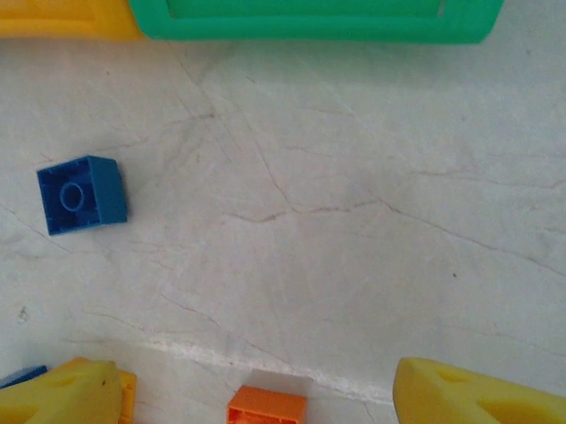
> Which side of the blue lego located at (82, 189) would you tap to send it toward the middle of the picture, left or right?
left
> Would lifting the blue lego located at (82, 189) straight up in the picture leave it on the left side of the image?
yes
